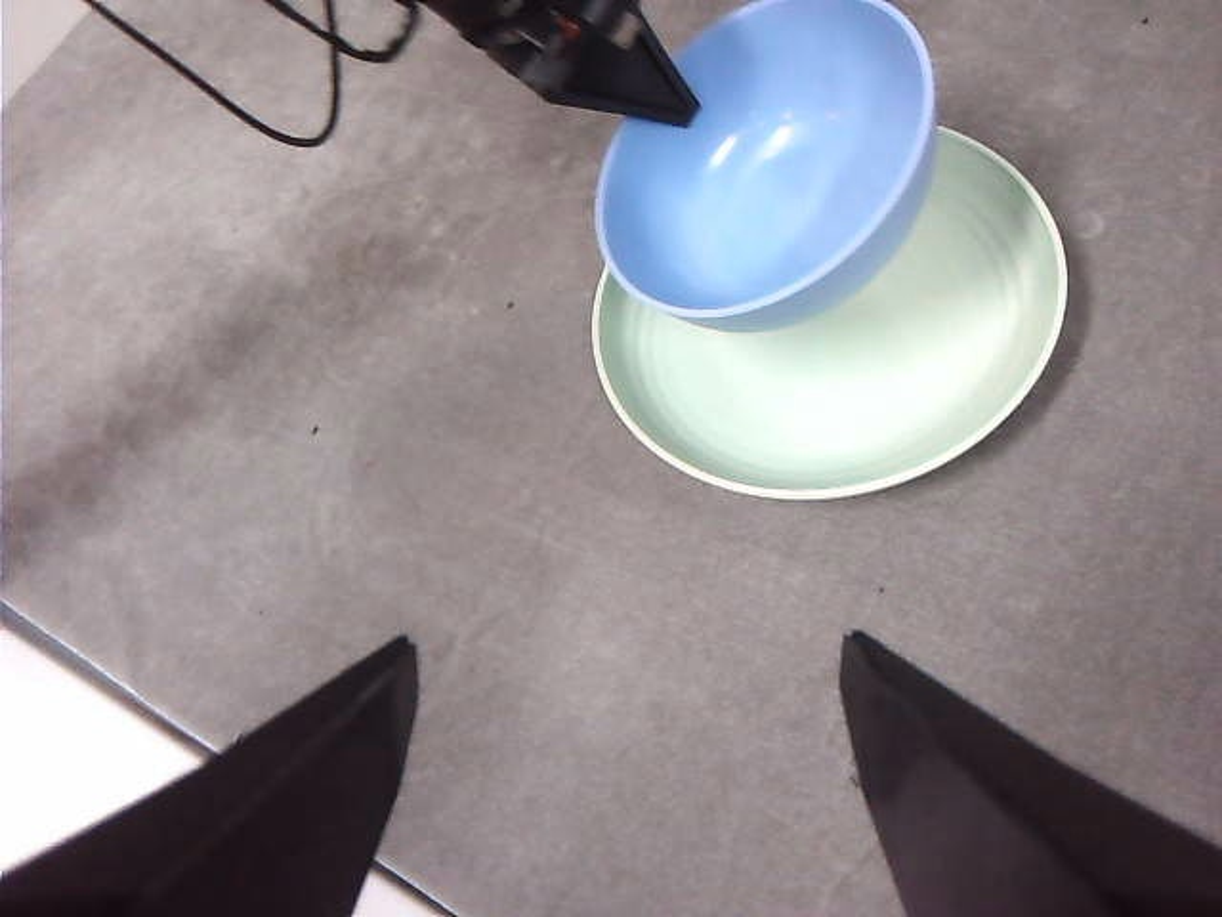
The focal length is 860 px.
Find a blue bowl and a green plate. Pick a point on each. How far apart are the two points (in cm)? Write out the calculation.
Blue bowl: at (774, 161), depth ≈ 38.7 cm
Green plate: at (860, 365), depth ≈ 37.9 cm
Offset in the image plane ≈ 9.9 cm
Depth offset = 38.7 - 37.9 = 0.8 cm
Straight-line distance = √(offset in the image plane² + depth offset²) = √(9.9² + 0.8²) = 9.9 cm
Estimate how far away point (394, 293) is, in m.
0.48
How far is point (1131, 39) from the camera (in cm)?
41.6
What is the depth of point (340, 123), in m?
0.57
